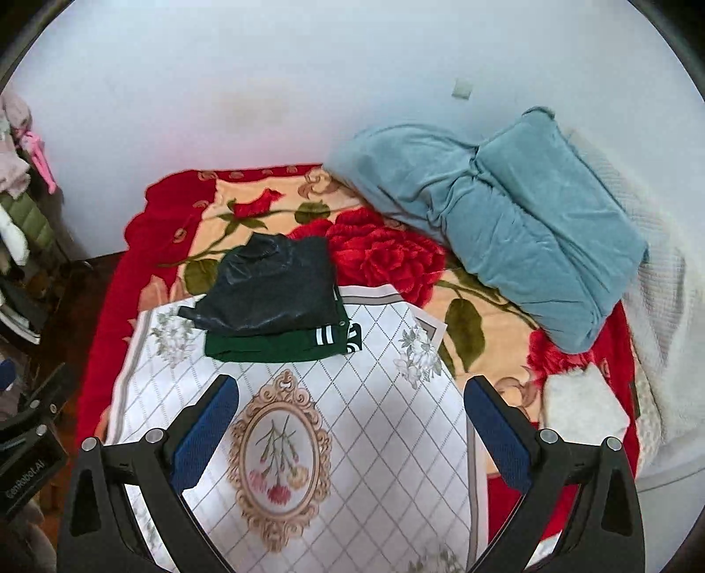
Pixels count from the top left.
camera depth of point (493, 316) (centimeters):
69.8
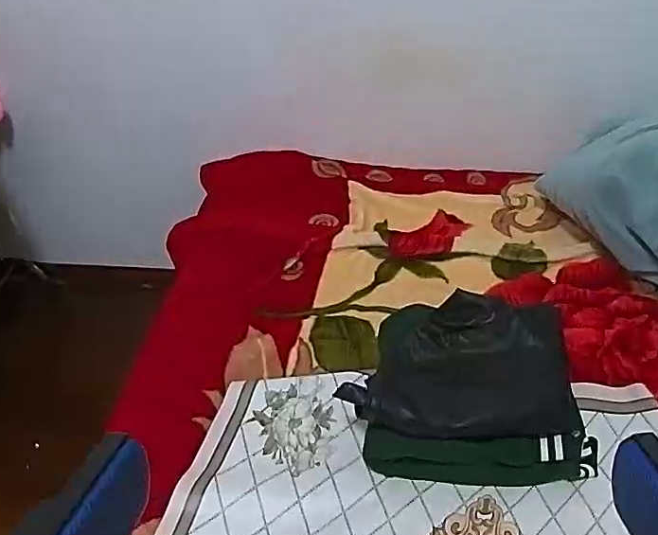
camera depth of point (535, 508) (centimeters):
76.3
